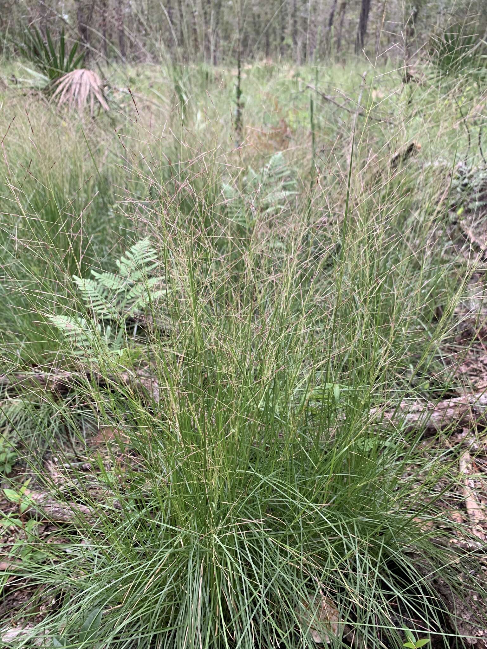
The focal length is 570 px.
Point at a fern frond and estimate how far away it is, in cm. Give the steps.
Position in the image: (138, 260)
Opposite edges: (122, 276), (152, 247)
Span in pixels = √((152 − 122)² + (276 − 247)²) = 42 px
Actual span ≈ 14.1 cm
Depth = focal length × actual span / span in pixels = 570 × 14.1 / 42 = 191.4 cm
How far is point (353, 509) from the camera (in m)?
1.728
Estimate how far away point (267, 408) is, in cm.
175.0
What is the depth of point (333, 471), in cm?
172.3
